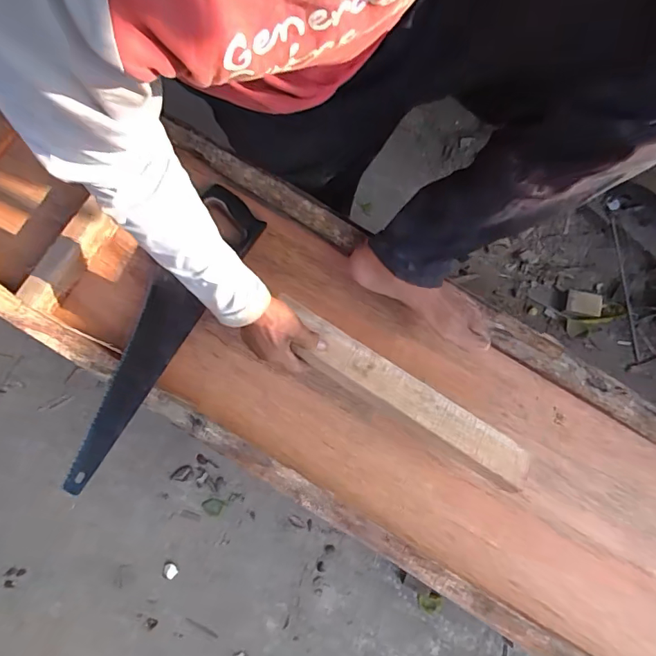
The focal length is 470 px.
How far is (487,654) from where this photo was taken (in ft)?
3.713

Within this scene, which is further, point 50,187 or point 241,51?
point 50,187

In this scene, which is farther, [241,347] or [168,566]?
[168,566]

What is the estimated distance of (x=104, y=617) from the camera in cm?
112.0

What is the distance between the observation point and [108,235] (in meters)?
0.750

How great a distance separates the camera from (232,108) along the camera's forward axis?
624 millimetres

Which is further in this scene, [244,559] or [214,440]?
[244,559]

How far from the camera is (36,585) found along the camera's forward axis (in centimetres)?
129.4

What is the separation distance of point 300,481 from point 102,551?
2.544 ft

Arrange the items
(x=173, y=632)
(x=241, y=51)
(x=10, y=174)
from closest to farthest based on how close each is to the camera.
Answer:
(x=241, y=51)
(x=10, y=174)
(x=173, y=632)

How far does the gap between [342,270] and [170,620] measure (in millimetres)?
950

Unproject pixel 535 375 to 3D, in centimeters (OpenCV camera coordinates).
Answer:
(34.3, 7.8, 77.6)

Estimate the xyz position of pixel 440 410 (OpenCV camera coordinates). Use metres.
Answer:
(0.155, 0.113, 0.648)

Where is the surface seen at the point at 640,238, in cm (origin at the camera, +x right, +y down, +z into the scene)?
(81.7, -23.4, 123.1)

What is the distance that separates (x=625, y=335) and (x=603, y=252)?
0.227 m

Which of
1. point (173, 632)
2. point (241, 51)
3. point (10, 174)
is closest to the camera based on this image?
point (241, 51)

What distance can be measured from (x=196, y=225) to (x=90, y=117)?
0.676 ft

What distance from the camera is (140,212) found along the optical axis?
46.9 centimetres

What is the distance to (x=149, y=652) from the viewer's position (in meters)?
1.110

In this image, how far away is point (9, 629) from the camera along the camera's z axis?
1.235 m

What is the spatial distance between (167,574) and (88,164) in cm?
104.8

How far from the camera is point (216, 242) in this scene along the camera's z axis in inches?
21.27

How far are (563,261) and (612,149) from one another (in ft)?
3.021
